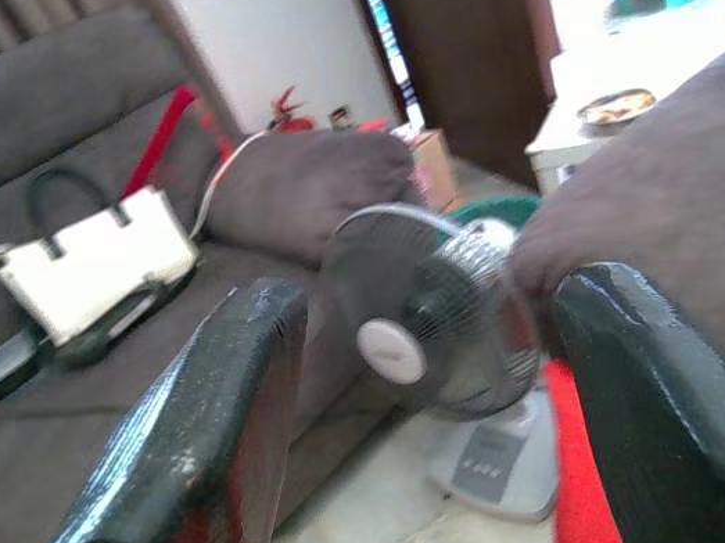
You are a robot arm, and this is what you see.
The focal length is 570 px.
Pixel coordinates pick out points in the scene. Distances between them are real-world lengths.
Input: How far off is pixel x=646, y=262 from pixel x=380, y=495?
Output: 0.709 m
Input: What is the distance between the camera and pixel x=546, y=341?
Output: 0.594 m
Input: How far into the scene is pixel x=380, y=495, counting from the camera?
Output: 1.003 m
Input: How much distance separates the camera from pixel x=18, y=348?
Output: 0.935 m
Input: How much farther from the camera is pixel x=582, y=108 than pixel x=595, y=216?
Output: 0.656 m
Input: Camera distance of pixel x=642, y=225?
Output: 0.481 m
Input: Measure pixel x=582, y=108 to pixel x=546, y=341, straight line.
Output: 0.758 m
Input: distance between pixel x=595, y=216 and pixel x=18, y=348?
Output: 0.895 m
